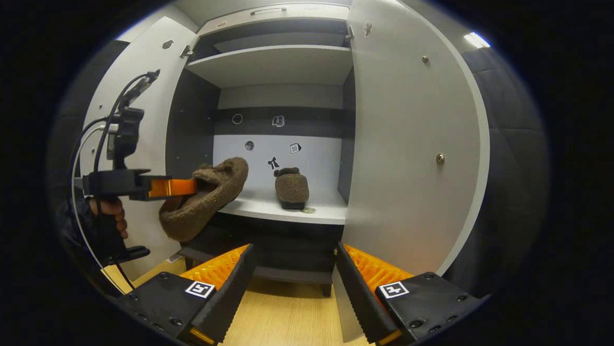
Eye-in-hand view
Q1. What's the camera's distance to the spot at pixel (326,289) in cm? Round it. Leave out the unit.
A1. 36

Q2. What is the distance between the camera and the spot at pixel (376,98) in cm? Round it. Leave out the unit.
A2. 20

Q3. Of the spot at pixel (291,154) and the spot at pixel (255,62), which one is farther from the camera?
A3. spot at pixel (291,154)

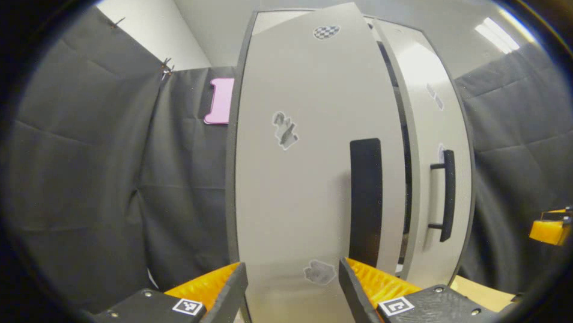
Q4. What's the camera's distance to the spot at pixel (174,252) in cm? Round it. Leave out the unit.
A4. 75

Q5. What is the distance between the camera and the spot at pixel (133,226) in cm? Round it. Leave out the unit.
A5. 66

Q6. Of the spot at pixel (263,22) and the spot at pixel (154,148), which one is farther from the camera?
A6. spot at pixel (154,148)

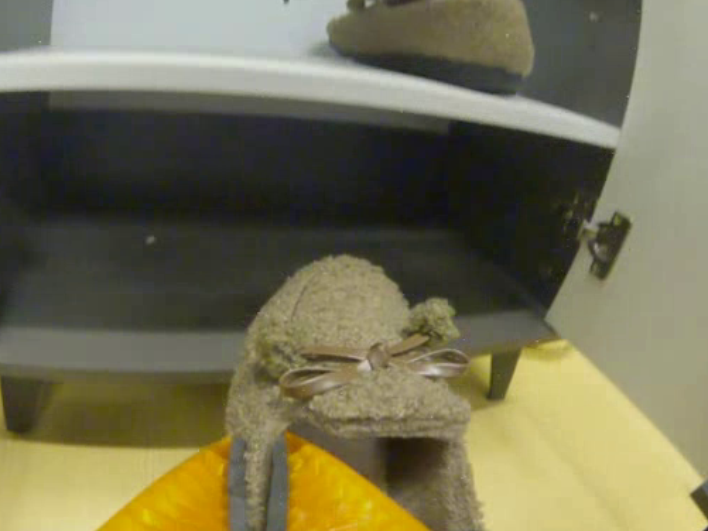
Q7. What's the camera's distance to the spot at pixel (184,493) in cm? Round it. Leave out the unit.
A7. 10

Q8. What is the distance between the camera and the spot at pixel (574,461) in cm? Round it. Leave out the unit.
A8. 29

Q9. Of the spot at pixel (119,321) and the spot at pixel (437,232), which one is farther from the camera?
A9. spot at pixel (437,232)

